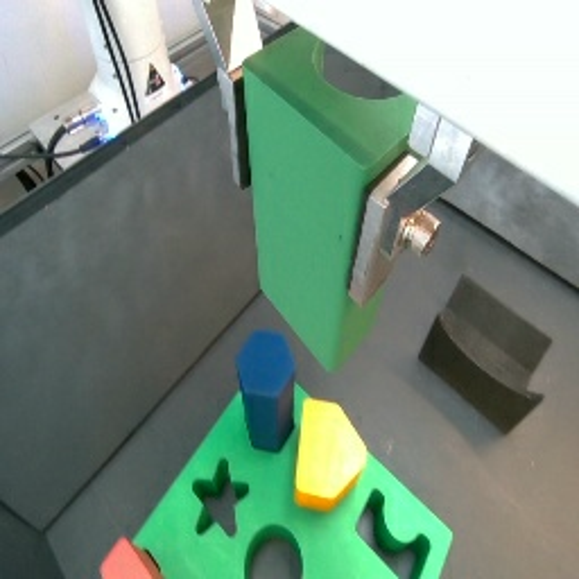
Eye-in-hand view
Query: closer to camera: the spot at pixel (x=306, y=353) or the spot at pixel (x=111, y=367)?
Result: the spot at pixel (x=111, y=367)
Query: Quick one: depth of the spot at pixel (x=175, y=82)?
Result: 24.0 inches
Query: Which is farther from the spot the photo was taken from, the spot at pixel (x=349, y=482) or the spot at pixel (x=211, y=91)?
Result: the spot at pixel (x=211, y=91)
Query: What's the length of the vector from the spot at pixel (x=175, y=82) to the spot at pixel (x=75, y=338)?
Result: 15.1 inches
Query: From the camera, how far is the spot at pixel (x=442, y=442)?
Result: 16.3 inches
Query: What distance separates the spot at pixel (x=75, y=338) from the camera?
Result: 15.2 inches
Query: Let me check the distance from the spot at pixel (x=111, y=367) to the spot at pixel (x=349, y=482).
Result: 11.0 inches
